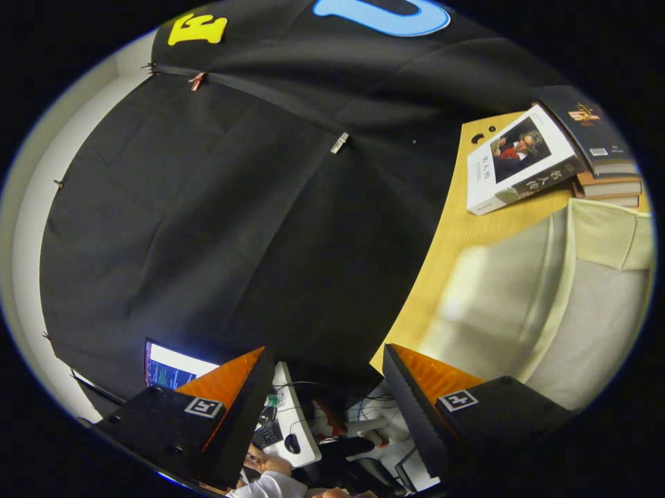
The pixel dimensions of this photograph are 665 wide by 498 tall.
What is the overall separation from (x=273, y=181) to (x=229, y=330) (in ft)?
2.021

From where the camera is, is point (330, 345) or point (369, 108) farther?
point (330, 345)

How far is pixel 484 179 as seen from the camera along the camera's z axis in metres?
0.384

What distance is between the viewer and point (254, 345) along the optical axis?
0.718m

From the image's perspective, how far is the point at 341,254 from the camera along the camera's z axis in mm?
808

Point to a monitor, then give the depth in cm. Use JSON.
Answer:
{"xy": [170, 366], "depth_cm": 51.6}

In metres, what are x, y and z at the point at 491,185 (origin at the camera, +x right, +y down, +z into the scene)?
(0.314, -0.147, 0.353)

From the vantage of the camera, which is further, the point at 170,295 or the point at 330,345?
the point at 330,345

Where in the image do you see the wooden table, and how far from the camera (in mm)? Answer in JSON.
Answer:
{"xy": [446, 242], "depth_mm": 468}

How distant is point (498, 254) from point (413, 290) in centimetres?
21.9

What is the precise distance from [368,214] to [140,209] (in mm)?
847

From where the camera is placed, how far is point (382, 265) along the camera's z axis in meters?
0.860

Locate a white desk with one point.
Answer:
[298, 422]

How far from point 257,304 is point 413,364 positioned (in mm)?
697

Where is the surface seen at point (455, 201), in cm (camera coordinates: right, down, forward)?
(30.3, -13.7, 49.4)

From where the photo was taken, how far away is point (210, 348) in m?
0.659

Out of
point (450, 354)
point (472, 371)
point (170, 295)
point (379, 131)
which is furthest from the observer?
point (379, 131)

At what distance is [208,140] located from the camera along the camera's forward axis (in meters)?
0.648

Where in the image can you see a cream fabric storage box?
(544, 304)

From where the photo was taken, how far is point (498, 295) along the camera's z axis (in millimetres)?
297

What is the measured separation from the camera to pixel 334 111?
0.717 meters

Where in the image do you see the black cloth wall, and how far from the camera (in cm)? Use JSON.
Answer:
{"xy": [225, 221], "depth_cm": 68.3}
